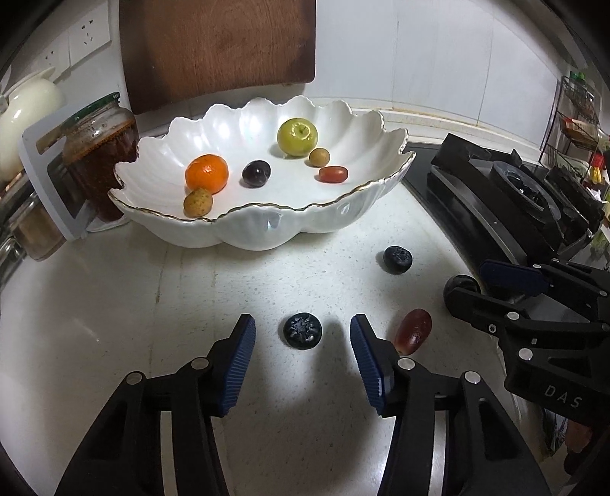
<question>Find the blueberry in the camera frame (x right, y down, z forward) and report its coordinates in cm.</question>
<answer>[0.0, 4.0, 12.7]</answer>
<question>What would the coordinates of the green apple be in the camera's reference frame (x right, y down, z forward), in cm?</question>
<answer>[-0.5, -13.6, 23.6]</answer>
